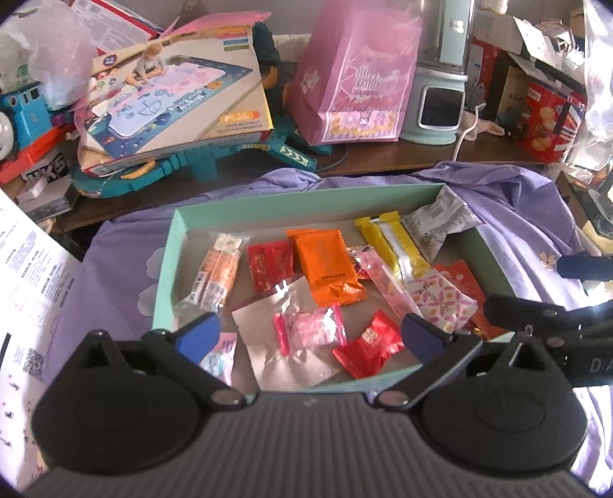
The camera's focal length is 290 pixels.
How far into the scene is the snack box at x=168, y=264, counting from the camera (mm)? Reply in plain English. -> Looking through the camera, the snack box at x=168, y=264 is about 292 mm away.
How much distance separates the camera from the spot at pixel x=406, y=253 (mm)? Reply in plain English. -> The distance from the camera to the spot at pixel x=406, y=253 is 334 mm.
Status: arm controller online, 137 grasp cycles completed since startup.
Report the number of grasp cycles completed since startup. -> 137 grasp cycles
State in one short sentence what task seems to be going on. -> A gripper seems to be picking or sorting small wrapped packets in an open box.
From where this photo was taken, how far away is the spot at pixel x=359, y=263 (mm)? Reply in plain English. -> The spot at pixel x=359, y=263 has a depth from the camera of 326 mm.
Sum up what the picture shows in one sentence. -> A black two-fingered gripper reaches over an open green-edged box of colorful wrapped packets on a purple cloth, with a cluttered shelf behind it.
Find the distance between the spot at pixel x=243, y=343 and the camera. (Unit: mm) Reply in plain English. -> The distance from the camera to the spot at pixel x=243, y=343 is 278 mm.
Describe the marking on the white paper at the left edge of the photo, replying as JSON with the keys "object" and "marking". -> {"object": "white paper", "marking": "black printed text"}
